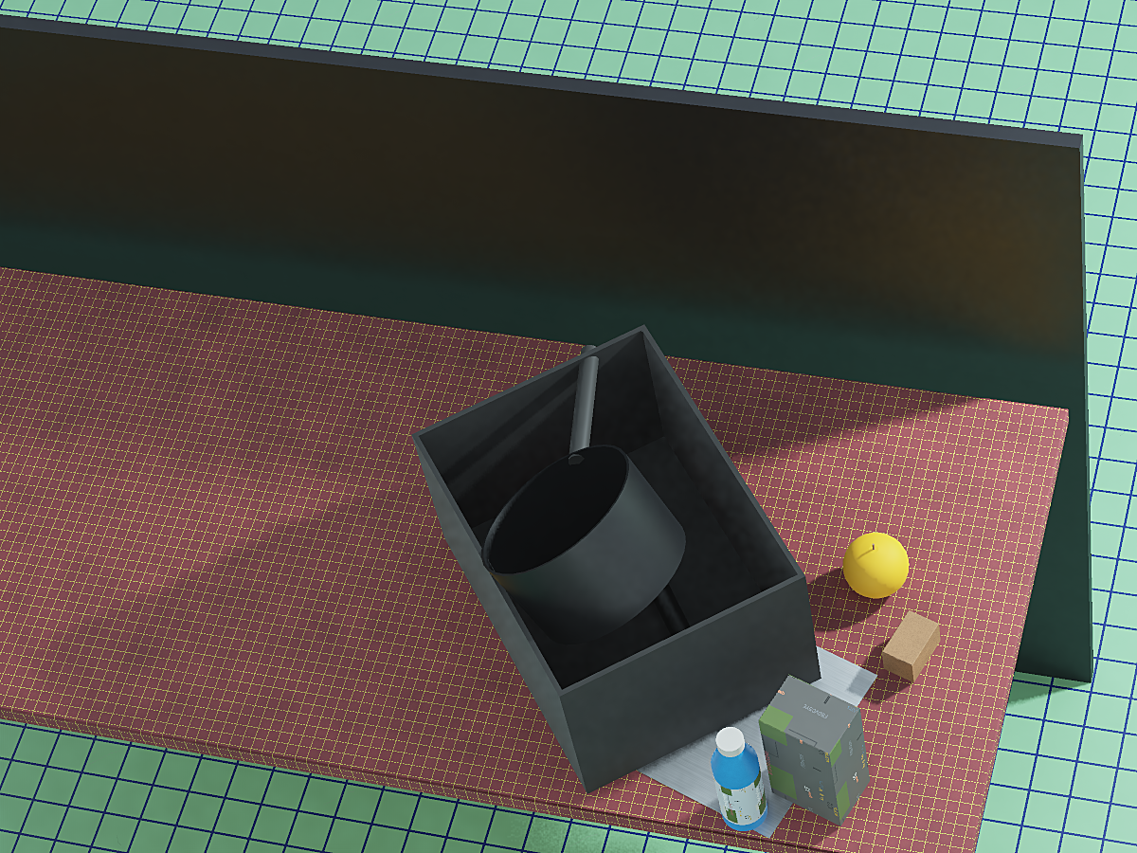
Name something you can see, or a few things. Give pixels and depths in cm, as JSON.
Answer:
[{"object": "box", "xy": [815, 750], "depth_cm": 344.9}]

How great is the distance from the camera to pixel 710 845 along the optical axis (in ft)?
14.48

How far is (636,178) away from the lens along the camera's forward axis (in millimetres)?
3787

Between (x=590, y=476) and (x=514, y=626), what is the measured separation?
0.651 feet

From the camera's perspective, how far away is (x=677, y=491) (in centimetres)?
385.4

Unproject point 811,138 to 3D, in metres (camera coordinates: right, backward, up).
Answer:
(0.275, -3.639, 0.325)

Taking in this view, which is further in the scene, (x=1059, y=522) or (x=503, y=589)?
(x=1059, y=522)

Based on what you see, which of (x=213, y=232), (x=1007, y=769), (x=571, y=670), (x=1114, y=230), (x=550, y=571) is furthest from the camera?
(x=1114, y=230)

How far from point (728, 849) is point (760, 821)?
32.96 inches

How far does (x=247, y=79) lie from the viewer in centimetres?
382.7

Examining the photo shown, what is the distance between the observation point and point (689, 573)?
3.79 metres

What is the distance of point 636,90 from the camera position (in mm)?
3669

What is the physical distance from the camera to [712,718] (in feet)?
11.94

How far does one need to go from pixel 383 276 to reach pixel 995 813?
112.3 cm

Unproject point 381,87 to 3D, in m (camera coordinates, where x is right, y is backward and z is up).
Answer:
(-0.219, -3.772, 0.397)

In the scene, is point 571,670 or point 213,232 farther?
point 213,232

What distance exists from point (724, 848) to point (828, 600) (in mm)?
770

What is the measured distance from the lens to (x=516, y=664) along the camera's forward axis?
3.73m
